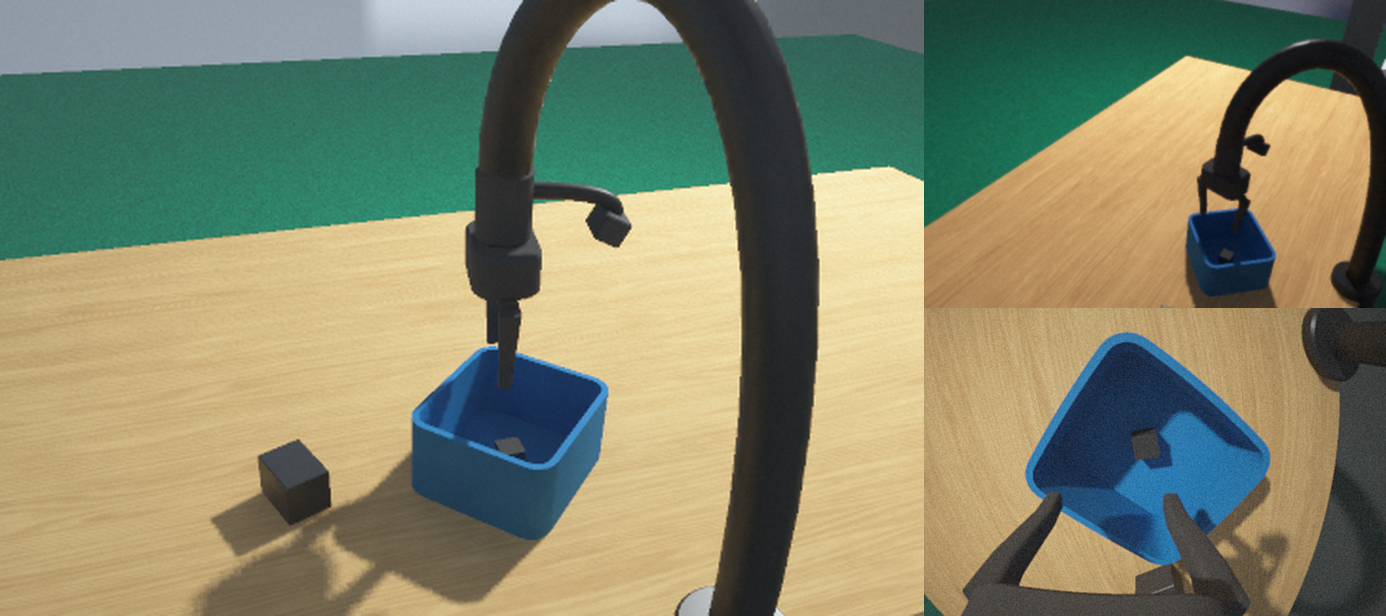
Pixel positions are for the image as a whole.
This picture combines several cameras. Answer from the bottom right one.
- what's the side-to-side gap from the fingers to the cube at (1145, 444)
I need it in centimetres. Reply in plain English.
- 2.5cm right, more or less.
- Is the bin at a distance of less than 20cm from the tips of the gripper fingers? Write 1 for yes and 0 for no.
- 1
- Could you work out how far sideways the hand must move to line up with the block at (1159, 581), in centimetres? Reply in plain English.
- From here, 5.1cm right.
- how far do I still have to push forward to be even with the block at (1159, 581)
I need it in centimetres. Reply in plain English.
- Approx. 7.0cm.
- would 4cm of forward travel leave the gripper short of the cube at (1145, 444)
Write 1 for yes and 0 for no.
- 1
